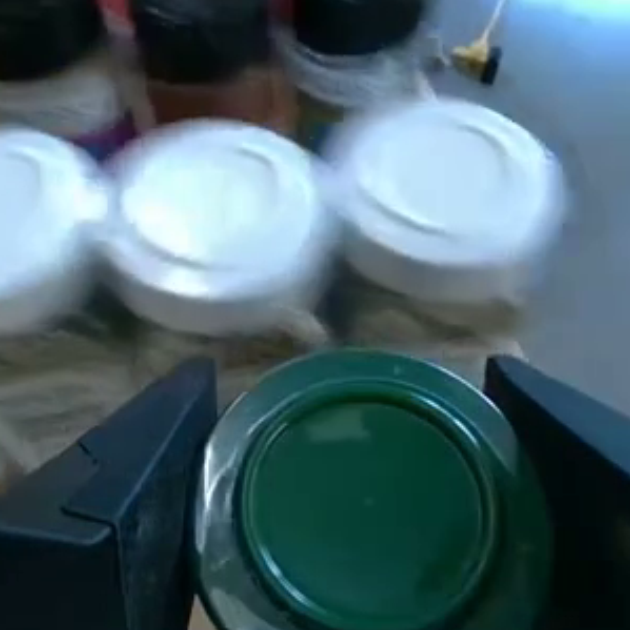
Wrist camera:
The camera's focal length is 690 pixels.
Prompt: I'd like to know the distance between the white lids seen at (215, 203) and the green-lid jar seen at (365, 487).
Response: Around 7cm.

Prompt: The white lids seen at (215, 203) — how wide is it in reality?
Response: Around 4cm.

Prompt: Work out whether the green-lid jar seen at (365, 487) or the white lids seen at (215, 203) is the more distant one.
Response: The white lids.

